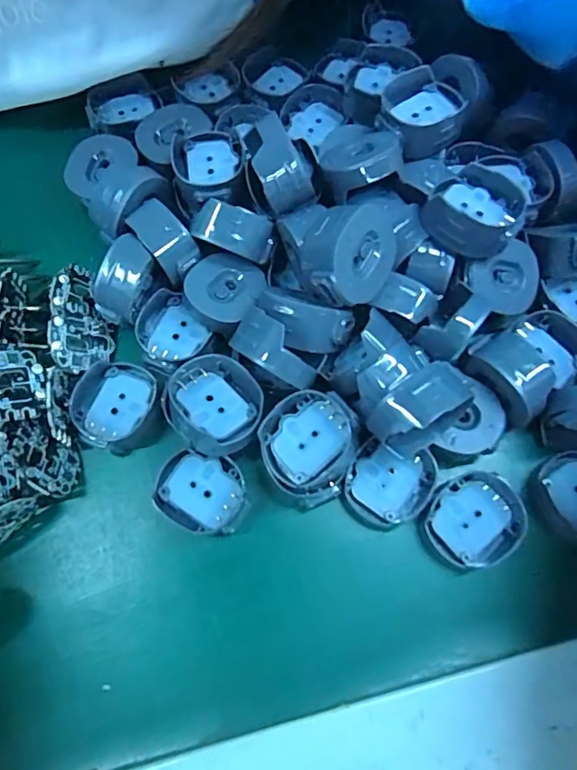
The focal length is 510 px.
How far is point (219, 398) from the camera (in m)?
0.151
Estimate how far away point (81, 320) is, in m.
0.167
